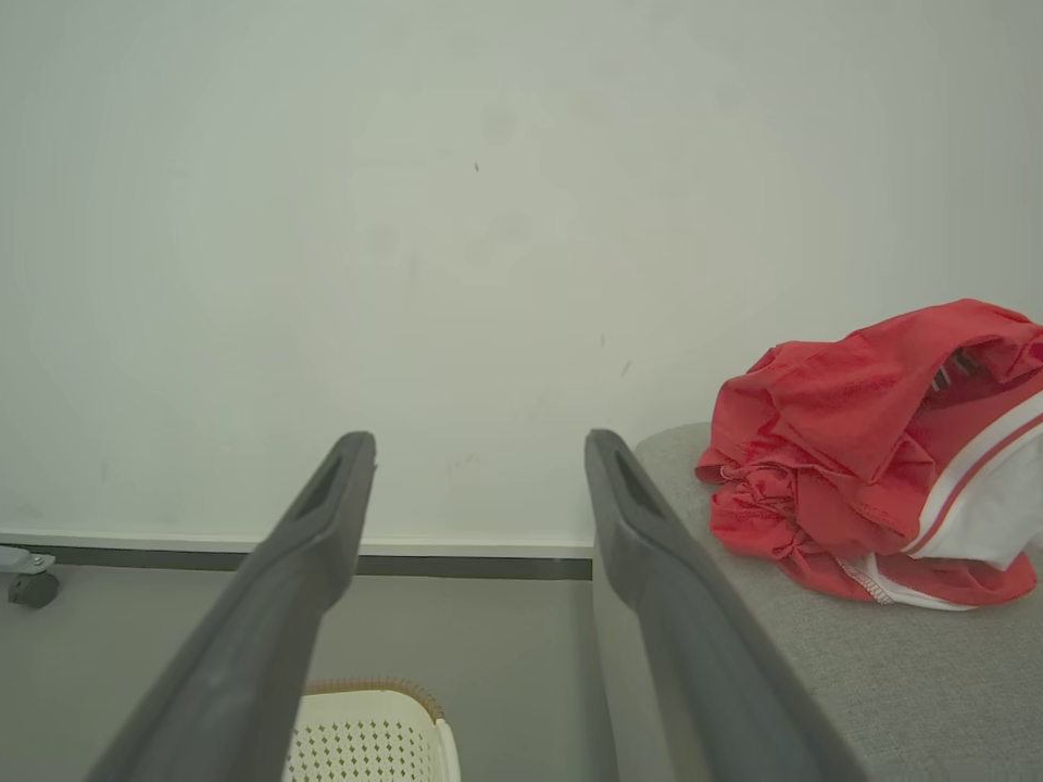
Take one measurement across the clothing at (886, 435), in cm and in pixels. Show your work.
True size ≈ 16.3 cm
Edges: (865, 600), (903, 314)
Size in pixels = √((903 − 865)² + (600 − 314)²) = 289 px
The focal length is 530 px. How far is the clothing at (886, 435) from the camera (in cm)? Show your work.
Distance = focal length × true size / size in pixels = 530 × 16.3 / 289 = 29.9 cm
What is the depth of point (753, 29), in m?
0.517
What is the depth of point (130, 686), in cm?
66.7
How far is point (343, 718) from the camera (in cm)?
51.6
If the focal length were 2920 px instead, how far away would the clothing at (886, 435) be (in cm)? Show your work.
Distance = focal length × true size / size in pixels = 2920 × 16.3 / 289 = 164.7 cm
